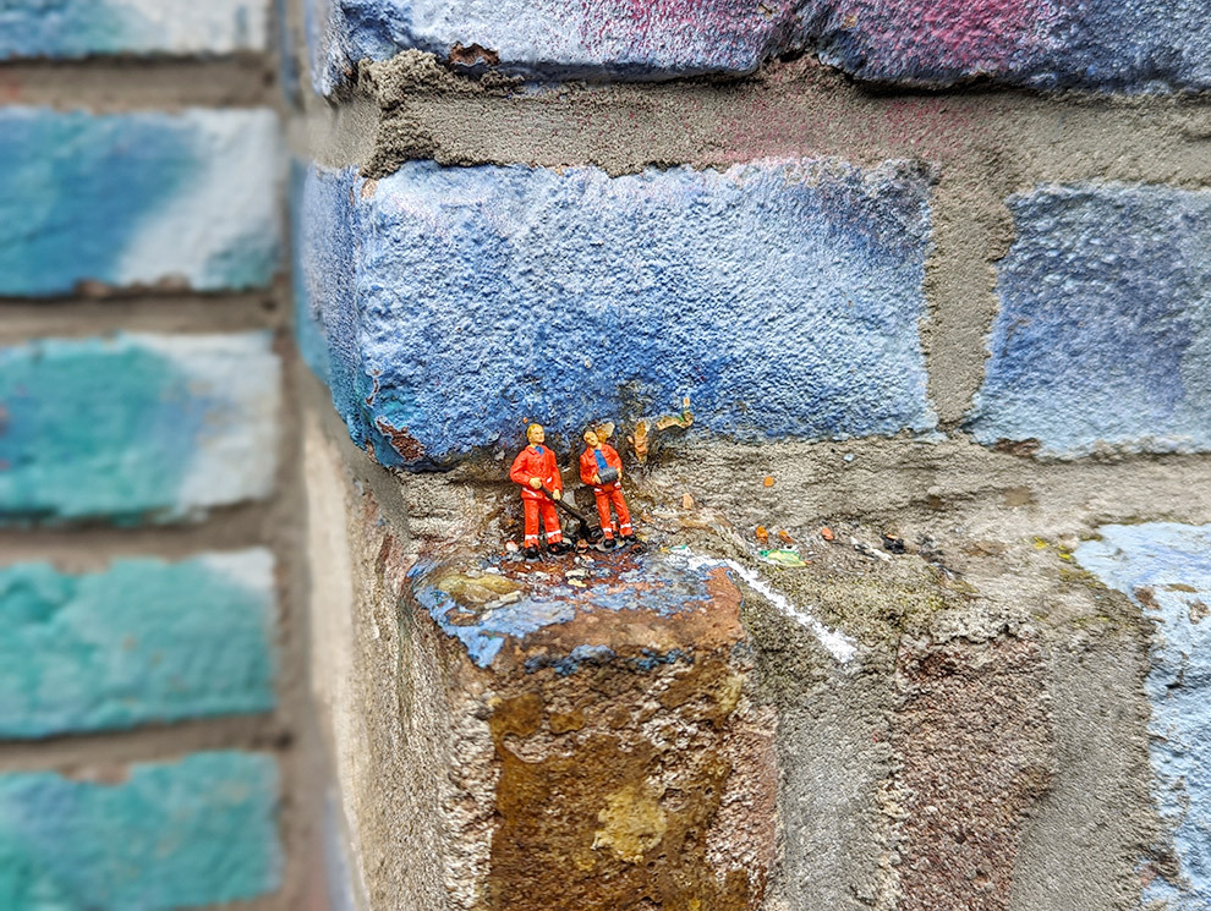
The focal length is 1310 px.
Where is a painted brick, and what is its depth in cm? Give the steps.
Pixel: (617, 303)
Opposite edges: (308, 303), (920, 298)
Span in the image = √((920 - 308)² + (303 - 298)²) = 612 px
Actual span ≈ 10.7 cm
Depth = focal length × actual span / span in the image = 1310 × 10.7 / 612 = 22.9 cm
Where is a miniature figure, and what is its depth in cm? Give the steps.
Pixel: (538, 493)
Opposite edges: (531, 424), (549, 552)
Span in the image = √((549 - 531)² + (552 - 424)²) = 129 px
Actual span ≈ 2.2 cm
Depth = focal length × actual span / span in the image = 1310 × 2.2 / 129 = 22.3 cm
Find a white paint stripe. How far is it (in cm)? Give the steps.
Pixel: (779, 602)
Opposite edges: (672, 550), (855, 653)
Span in the image = √((855 - 672)² + (653 - 550)²) = 210 px
Actual span ≈ 3.6 cm
Depth = focal length × actual span / span in the image = 1310 × 3.6 / 210 = 22.5 cm
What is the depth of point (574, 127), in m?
0.22
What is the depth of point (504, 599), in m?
0.21
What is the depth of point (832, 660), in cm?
22.2
